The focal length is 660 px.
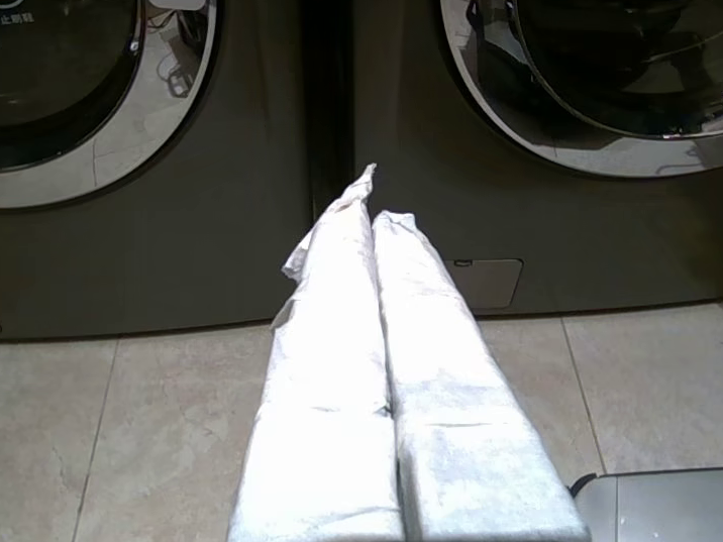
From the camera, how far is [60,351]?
97.9 centimetres

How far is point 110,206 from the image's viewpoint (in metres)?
0.770

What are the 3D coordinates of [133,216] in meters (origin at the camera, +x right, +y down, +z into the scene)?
(-0.281, -0.068, 0.788)

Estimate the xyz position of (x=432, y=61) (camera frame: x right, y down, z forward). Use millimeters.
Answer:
(71, -211, 658)

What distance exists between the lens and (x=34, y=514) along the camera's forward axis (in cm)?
83.2

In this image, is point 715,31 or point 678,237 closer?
point 715,31

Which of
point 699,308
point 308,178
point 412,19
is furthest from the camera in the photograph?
point 699,308

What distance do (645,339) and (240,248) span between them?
616 mm

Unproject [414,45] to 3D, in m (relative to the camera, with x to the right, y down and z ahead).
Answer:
(0.052, -0.223, 0.646)

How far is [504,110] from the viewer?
69.7 centimetres

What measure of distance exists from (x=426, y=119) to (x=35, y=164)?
0.432 m

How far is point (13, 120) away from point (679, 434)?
0.916m

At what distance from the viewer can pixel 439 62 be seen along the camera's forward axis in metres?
0.660

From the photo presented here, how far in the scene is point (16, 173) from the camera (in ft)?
2.284

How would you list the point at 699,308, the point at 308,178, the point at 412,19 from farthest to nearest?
the point at 699,308 → the point at 308,178 → the point at 412,19

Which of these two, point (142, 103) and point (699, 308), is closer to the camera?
point (142, 103)

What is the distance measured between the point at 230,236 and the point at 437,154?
0.288 metres

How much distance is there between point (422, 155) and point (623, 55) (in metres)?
0.227

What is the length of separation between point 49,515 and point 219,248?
41.5cm

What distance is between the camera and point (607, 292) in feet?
3.242

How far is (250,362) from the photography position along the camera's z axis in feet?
3.202

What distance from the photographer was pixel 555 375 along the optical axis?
96.7cm

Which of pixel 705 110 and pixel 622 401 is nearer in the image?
pixel 705 110
